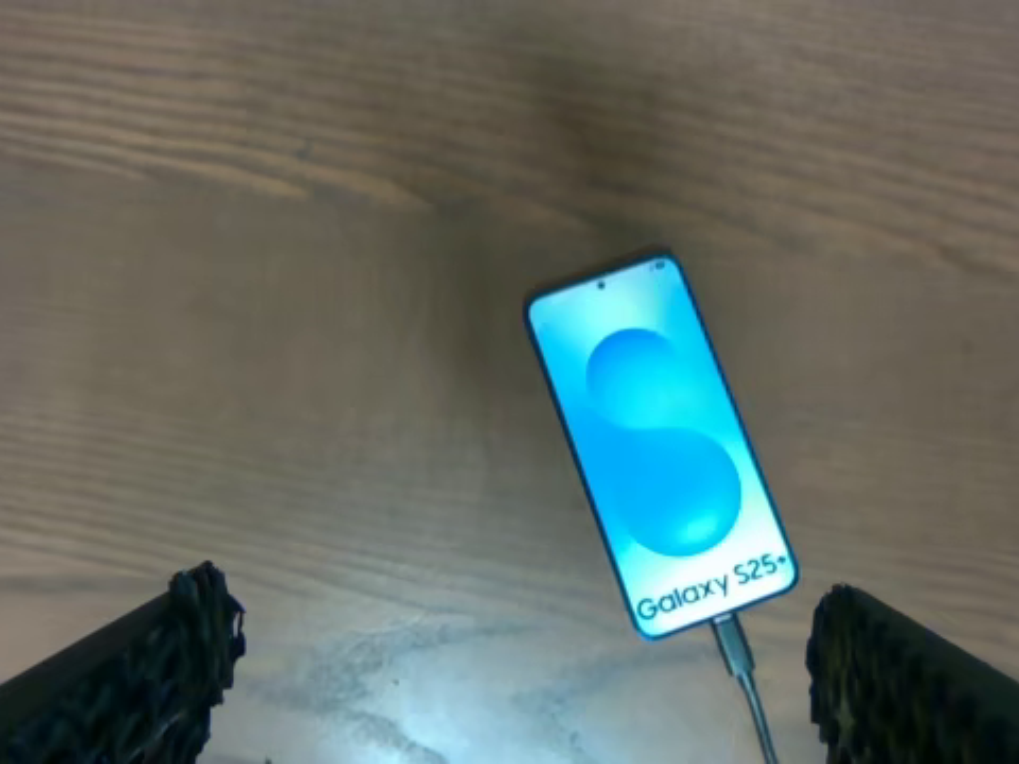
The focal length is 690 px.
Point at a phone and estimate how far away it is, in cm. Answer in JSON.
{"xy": [691, 523], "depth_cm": 29.4}
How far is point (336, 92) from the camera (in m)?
0.332
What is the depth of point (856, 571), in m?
0.302
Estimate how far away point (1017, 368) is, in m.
0.317
